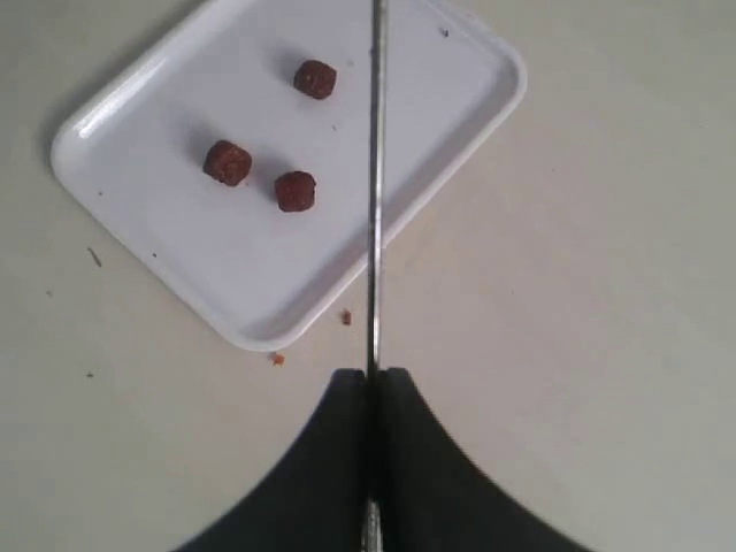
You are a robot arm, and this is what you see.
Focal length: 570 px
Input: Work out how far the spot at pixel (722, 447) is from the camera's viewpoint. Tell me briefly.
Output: It's about 0.341 metres away.
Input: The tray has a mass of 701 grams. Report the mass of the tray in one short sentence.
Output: The tray has a mass of 701 grams.
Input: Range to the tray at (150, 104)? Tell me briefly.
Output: 0.363 metres or so.
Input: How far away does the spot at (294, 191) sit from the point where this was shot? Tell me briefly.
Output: It's 0.335 metres away.
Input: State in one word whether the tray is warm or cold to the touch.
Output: Unknown
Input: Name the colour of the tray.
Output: White
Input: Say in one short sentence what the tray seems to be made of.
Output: The tray seems to be made of smooth, glossy plastic.
